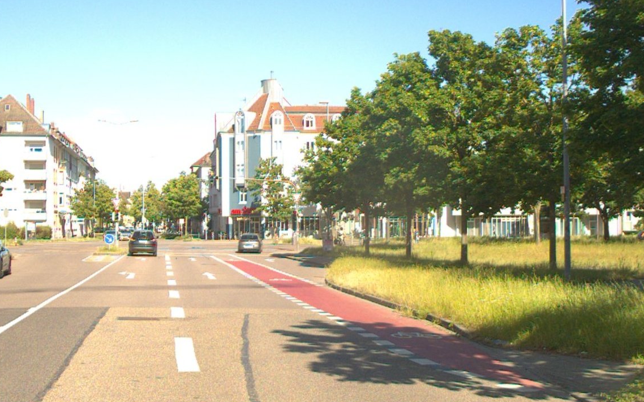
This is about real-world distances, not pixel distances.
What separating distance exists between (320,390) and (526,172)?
2099 cm

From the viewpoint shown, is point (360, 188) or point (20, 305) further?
point (360, 188)

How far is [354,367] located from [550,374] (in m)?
2.23

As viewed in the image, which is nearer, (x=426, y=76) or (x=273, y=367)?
(x=273, y=367)

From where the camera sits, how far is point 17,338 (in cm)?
1305

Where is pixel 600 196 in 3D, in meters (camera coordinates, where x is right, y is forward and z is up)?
(22.28, 75.21, 0.30)

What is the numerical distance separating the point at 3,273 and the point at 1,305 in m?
13.6

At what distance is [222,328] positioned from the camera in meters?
14.8

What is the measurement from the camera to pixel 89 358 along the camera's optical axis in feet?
36.1

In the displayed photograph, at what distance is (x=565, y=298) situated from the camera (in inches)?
537

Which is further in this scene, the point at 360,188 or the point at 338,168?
the point at 338,168

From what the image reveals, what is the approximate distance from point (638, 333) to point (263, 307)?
31.1 ft

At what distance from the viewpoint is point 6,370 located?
10.1m

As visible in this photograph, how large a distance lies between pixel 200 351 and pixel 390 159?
2700 centimetres

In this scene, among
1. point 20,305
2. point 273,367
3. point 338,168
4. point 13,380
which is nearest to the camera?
point 13,380

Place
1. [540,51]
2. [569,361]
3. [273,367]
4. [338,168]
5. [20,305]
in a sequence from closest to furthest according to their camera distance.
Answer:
[273,367] < [569,361] < [20,305] < [540,51] < [338,168]

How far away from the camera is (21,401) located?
319 inches

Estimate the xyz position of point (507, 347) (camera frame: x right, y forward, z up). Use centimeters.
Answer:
(261, 1306, -197)

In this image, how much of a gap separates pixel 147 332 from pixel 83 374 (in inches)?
162

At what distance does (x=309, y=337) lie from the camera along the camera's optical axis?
45.1 ft

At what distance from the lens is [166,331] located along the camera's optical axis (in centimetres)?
1408

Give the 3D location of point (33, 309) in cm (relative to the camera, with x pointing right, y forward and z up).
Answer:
(-577, 1787, -206)

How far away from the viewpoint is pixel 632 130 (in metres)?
21.0
